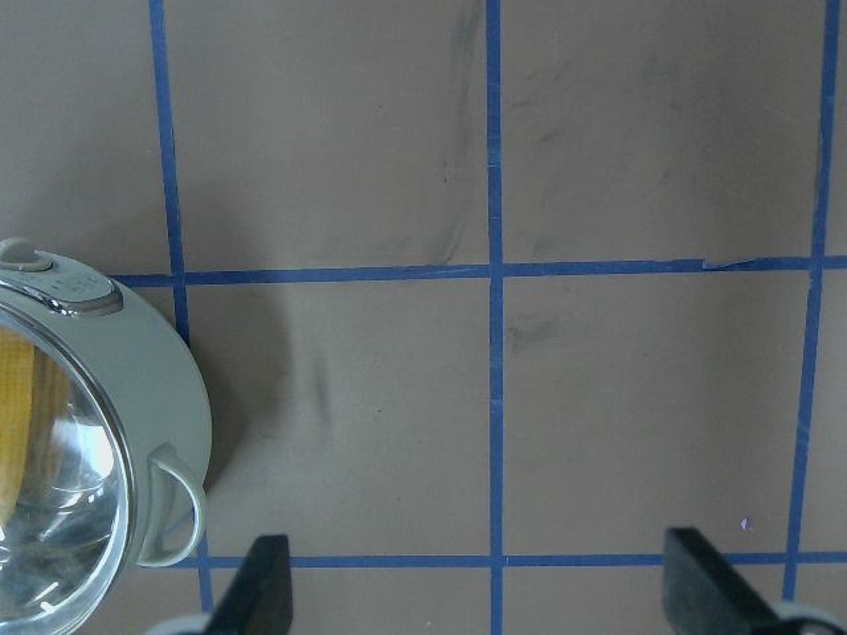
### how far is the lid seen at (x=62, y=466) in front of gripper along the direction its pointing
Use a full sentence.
The gripper's remaining advance to be level with the lid seen at (x=62, y=466) is 28.2cm.

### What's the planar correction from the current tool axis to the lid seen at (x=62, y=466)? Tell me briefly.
Move the gripper 27.9cm to the left and 7.7cm down.

